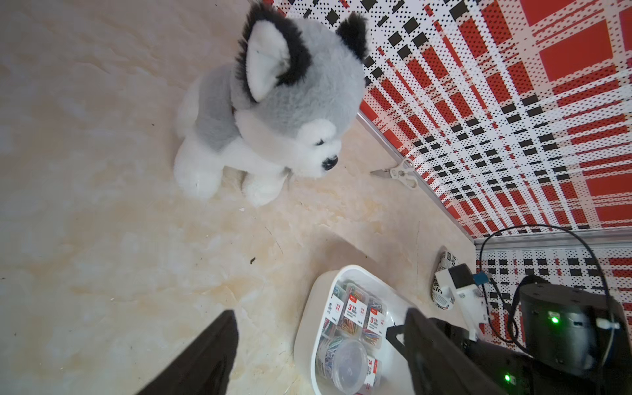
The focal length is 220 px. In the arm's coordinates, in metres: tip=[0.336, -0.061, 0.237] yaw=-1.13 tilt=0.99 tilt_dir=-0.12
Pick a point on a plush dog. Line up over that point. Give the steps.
Plush dog: pixel (274, 112)
Going straight down, the gripper lands at: (200, 290)
Offset right in the image ≈ -0.009 m (measured in the arm's xy plane; from this camera angle, the point appears right of the landing spot)
Offset up in the image ≈ 0.118 m
Image right, in the arm's axes = (cos(yaw), sin(yaw)) = (cos(-1.13), sin(-1.13)) = (0.427, -0.904)
Image up, in the arm's axes = (-sin(yaw), cos(yaw)) = (0.904, 0.427)
Move = offset right × image right + offset up × image up = -0.009 × (0.427, -0.904) + 0.118 × (0.904, 0.427) = (0.103, 0.059) m
New position = tip + move = (0.336, -0.061) + (0.103, 0.059) = (0.439, -0.002) m
Length of the move = √(0.103² + 0.059²) = 0.119 m
Lined up to begin with (within 0.02 m)? 0.119 ≥ 0.02, so no
